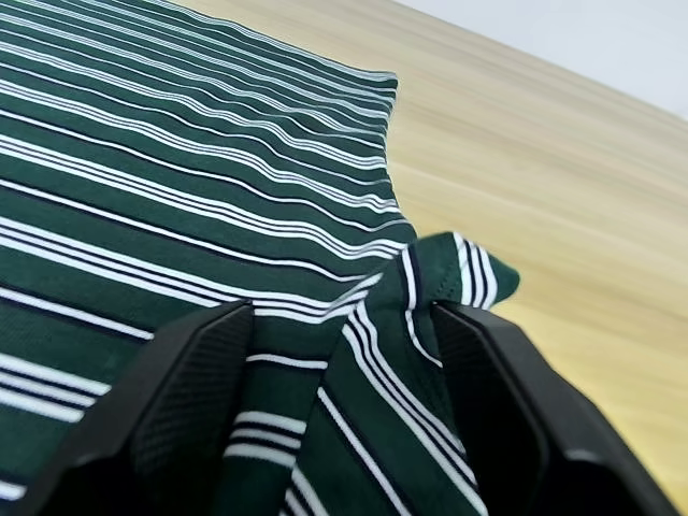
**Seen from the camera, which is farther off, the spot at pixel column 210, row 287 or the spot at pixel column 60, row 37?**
The spot at pixel column 60, row 37 sits farther back.

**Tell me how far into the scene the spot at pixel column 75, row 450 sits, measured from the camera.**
50 millimeters.

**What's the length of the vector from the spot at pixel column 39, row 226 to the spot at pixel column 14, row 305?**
It's about 30 millimeters.

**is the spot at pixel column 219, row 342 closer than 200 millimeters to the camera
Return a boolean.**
true

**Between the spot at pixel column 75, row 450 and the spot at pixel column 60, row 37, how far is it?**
About 249 millimeters.

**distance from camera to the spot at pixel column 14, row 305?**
It's about 89 millimeters away.

